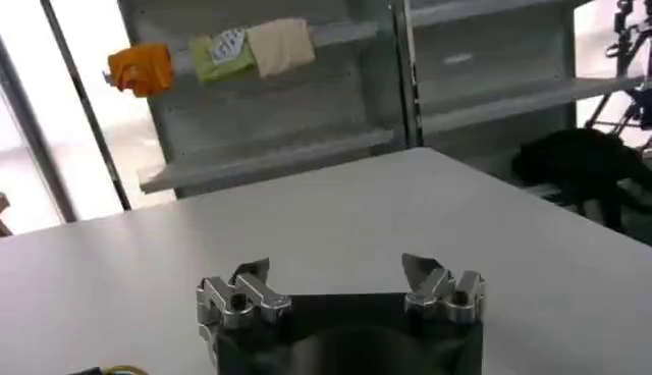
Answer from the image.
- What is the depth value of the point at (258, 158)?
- Roughly 1.194 m.
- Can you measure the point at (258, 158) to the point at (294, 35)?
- About 0.425 m apart.
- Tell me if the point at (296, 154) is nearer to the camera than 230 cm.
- yep
